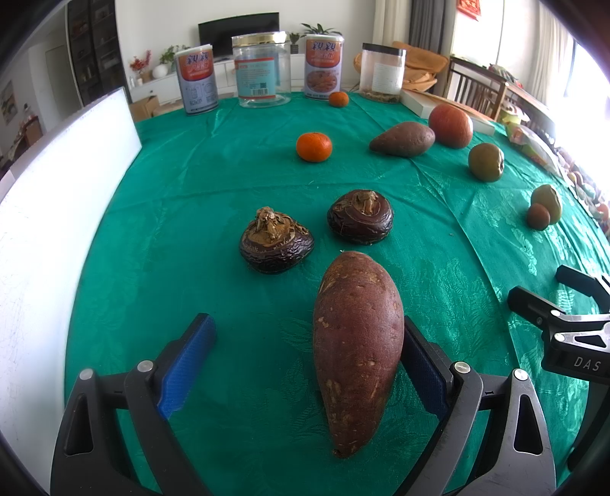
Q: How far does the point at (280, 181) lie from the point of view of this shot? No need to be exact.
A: 19 centimetres or so.
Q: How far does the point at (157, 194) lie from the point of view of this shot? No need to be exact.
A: 18 centimetres or so.
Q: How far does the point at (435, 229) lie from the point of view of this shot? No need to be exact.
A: 16 centimetres or so.
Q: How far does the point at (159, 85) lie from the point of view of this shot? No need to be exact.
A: 173 centimetres or so.
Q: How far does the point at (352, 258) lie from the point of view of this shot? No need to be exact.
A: 10 centimetres or so.
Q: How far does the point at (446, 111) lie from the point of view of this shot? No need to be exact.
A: 23 centimetres or so.
